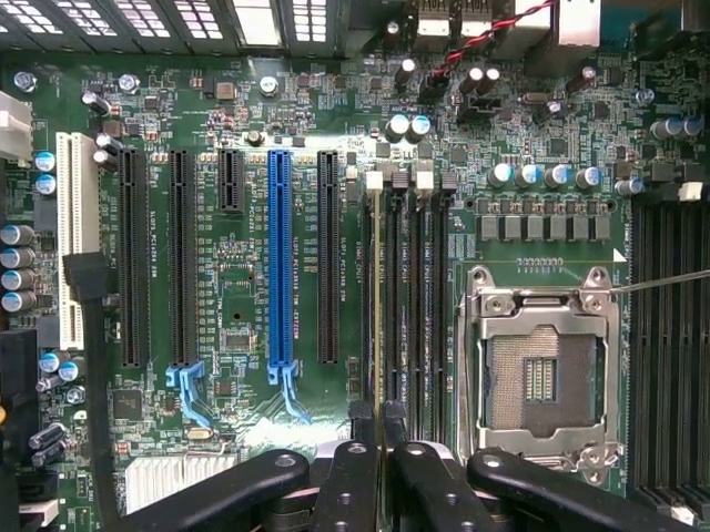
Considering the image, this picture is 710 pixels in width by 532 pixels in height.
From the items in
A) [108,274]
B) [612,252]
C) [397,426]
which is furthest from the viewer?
[612,252]

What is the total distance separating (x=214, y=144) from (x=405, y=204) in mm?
86

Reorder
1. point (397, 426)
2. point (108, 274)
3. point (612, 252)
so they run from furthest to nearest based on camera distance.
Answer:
point (612, 252)
point (108, 274)
point (397, 426)

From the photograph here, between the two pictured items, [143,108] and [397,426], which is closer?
[397,426]

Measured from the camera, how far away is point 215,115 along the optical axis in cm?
18.7

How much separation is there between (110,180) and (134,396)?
0.306 feet

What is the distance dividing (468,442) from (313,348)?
0.269 feet

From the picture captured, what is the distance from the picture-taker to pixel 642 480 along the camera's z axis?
7.89 inches

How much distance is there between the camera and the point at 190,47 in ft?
0.59

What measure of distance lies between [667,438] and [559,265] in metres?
0.10

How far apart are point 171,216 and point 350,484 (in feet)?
0.46

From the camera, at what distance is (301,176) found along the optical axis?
190mm

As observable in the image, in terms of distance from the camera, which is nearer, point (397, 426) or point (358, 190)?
point (397, 426)

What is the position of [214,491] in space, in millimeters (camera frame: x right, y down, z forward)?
(-27, 42, 83)

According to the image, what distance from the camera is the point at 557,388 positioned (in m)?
0.20

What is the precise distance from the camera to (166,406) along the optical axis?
18.7cm

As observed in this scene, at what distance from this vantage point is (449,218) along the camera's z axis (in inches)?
7.66

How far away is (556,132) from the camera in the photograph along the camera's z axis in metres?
0.20

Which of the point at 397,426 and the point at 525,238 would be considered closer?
the point at 397,426

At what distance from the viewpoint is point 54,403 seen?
18.5 cm

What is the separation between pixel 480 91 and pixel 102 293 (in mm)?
179

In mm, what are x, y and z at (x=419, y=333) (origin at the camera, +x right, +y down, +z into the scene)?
(29, 27, 192)

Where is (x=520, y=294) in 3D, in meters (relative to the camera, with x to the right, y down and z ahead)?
(0.074, 0.010, 0.194)
